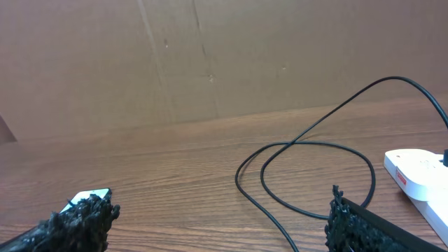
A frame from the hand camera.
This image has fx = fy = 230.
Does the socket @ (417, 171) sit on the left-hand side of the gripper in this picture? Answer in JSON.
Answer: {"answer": false}
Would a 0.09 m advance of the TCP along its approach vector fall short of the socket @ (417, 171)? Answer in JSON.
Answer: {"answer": true}
